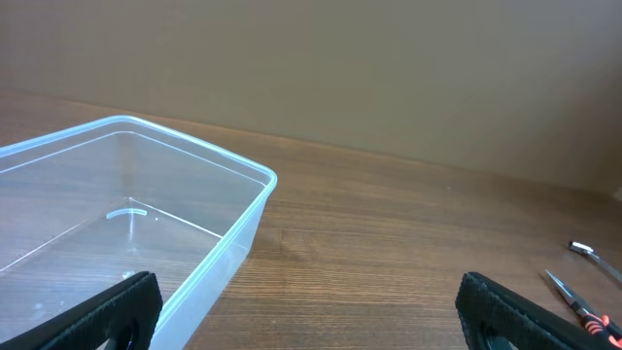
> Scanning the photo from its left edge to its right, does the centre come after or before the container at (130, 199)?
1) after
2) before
1
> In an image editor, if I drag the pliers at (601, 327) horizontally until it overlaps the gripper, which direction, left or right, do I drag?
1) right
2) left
2
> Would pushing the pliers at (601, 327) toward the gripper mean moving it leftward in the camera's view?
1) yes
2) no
1
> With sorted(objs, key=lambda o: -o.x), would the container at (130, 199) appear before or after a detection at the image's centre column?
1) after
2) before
1
